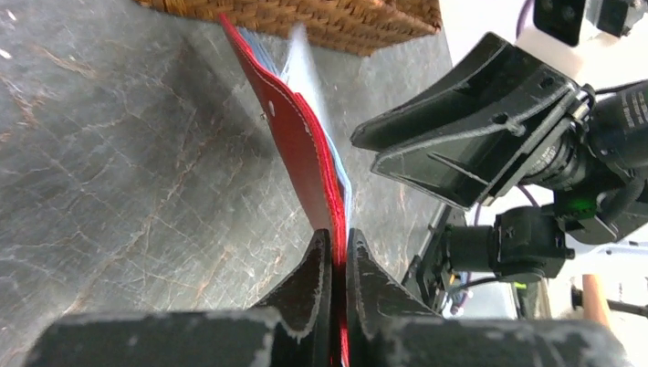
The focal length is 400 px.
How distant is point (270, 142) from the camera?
27.1 cm

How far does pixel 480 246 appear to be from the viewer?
0.48 meters

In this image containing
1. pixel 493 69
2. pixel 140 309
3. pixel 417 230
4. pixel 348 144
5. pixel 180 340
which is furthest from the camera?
pixel 417 230

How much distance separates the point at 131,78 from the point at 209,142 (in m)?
0.05

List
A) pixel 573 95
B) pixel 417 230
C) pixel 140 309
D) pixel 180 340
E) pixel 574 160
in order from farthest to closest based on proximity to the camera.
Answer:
1. pixel 417 230
2. pixel 574 160
3. pixel 573 95
4. pixel 140 309
5. pixel 180 340

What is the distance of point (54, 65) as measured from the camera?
16.8 cm

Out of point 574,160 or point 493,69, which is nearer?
point 493,69

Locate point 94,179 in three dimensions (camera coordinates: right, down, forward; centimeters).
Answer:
(-9.9, -0.2, 17.6)

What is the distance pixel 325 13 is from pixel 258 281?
0.17m

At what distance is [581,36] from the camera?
0.758ft

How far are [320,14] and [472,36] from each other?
0.50 meters

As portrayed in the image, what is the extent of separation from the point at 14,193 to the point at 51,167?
0.62 inches

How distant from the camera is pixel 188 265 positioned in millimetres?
210

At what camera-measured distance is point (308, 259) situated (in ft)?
0.36

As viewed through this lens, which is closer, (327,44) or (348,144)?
(327,44)

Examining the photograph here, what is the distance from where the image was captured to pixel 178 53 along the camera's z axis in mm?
217

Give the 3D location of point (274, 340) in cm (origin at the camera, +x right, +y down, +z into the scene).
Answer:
(-0.4, 1.4, 3.4)

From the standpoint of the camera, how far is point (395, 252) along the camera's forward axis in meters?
0.42

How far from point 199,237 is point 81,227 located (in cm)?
6.0

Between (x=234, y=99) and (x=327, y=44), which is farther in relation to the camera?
(x=327, y=44)

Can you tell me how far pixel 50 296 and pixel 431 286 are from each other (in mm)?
397

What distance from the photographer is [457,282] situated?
21.32 inches

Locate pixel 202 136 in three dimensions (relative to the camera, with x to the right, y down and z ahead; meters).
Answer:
(-0.068, -0.026, 0.225)
